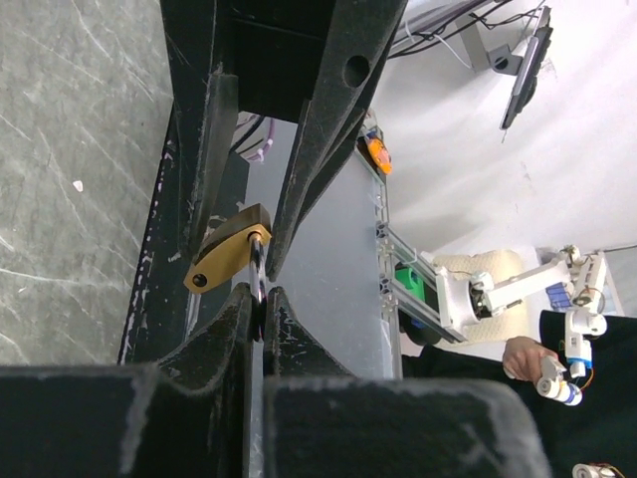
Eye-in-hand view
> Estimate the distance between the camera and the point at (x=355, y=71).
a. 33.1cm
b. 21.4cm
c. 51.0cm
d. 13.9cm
d. 13.9cm
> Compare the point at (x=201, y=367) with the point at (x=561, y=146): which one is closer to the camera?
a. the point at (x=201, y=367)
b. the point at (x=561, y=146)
a. the point at (x=201, y=367)
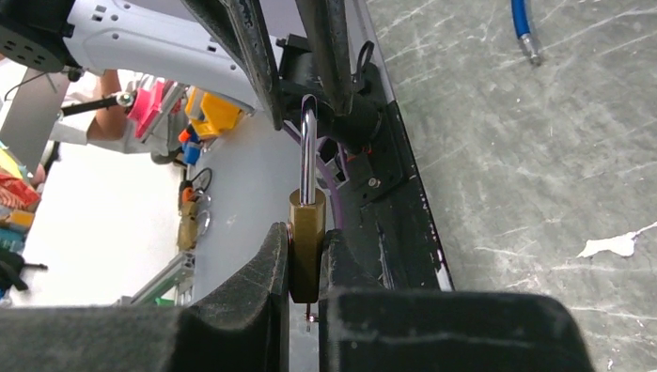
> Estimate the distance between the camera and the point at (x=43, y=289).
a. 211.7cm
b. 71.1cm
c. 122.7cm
a. 211.7cm
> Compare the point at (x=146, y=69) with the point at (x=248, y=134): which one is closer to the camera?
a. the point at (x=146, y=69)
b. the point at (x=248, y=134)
a. the point at (x=146, y=69)
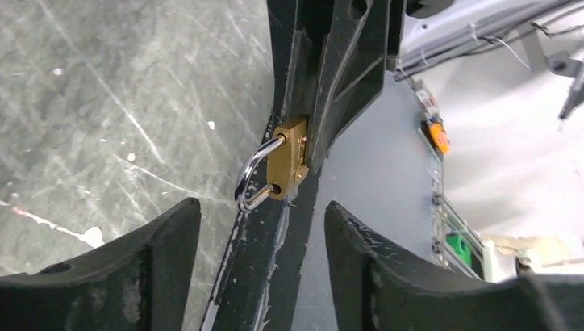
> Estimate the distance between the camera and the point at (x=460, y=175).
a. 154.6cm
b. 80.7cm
a. 154.6cm
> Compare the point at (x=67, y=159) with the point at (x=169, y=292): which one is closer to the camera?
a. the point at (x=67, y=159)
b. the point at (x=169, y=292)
b. the point at (x=169, y=292)
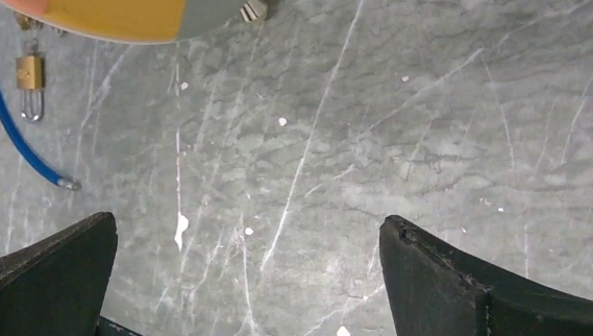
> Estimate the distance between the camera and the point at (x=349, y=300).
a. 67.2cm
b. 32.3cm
b. 32.3cm
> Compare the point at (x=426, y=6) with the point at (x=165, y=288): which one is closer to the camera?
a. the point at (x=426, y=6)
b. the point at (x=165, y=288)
a. the point at (x=426, y=6)
